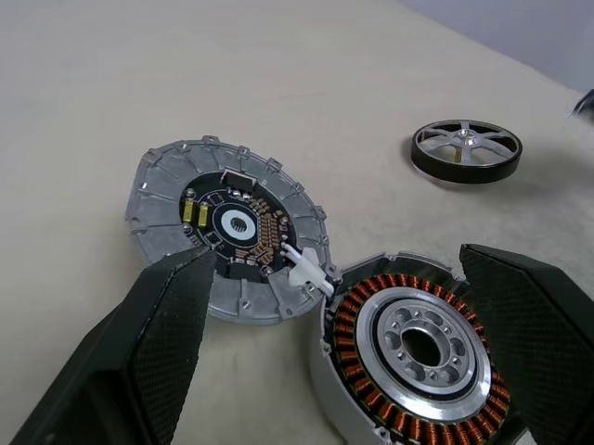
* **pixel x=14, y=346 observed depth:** 4.9 in
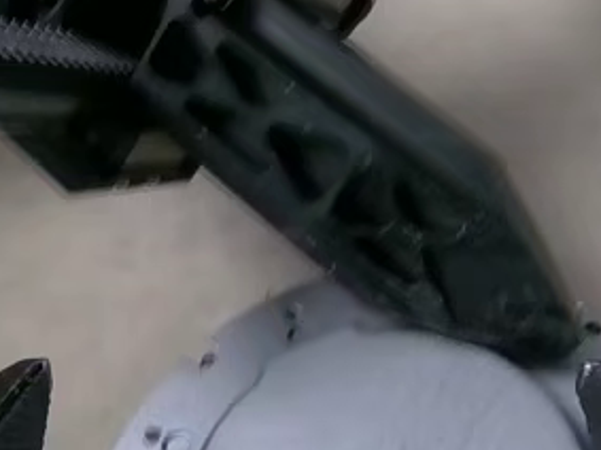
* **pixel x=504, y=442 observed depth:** 4.2 in
